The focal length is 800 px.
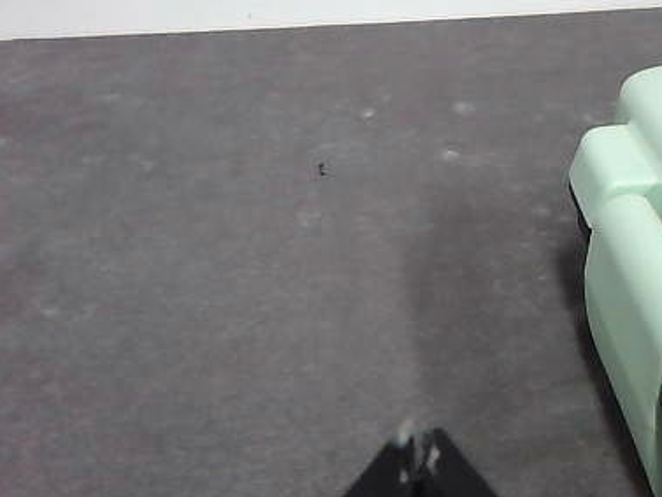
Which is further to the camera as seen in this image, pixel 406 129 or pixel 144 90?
pixel 144 90

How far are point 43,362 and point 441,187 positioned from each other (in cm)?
21.6

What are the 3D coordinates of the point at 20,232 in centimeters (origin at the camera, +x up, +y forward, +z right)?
(0.8, 42.6, -15.6)

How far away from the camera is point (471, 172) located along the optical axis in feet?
1.457

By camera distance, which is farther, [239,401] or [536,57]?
[536,57]

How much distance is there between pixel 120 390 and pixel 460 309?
141 mm

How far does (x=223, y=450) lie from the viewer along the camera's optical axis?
0.284 meters

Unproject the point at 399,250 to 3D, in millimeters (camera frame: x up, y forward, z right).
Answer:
(-1, 383, 33)

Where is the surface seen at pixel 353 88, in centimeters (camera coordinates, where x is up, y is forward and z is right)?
(11.2, 56.5, 1.6)

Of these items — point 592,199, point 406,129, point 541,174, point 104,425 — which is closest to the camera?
point 592,199

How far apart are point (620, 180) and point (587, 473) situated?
0.100 meters

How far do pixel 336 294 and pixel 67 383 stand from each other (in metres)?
0.114

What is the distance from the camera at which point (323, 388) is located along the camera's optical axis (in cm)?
30.5

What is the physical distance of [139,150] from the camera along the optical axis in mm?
501

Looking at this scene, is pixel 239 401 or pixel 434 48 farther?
pixel 434 48

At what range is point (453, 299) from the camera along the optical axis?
34.6 centimetres

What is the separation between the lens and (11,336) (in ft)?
1.152

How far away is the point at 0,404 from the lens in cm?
31.6

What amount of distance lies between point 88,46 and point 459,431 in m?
0.525

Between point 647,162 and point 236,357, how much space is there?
6.89 inches

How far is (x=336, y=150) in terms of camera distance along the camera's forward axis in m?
0.482

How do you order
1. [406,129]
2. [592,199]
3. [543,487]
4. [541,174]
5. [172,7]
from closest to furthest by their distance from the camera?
[543,487] → [592,199] → [541,174] → [406,129] → [172,7]

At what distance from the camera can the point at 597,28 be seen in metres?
0.639
